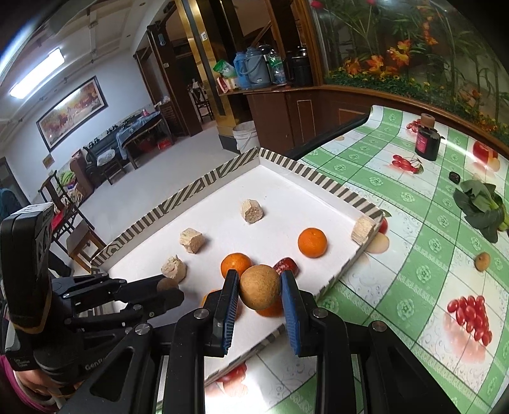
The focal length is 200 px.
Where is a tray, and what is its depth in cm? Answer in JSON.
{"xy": [296, 197], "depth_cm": 26.2}
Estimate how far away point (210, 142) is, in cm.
267.5
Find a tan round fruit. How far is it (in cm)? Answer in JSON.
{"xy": [260, 282], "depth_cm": 10.5}
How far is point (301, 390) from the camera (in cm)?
11.6
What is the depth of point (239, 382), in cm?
13.1
